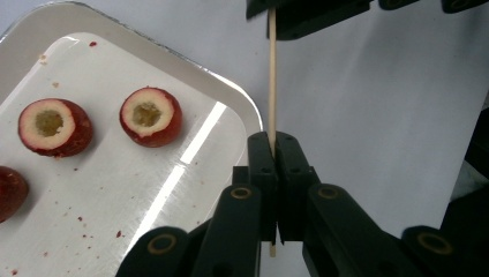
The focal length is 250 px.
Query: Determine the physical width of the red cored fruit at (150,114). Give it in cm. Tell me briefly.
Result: 2.9 centimeters wide.
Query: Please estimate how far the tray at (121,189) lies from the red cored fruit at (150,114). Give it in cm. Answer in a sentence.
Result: That's roughly 4.4 centimeters.
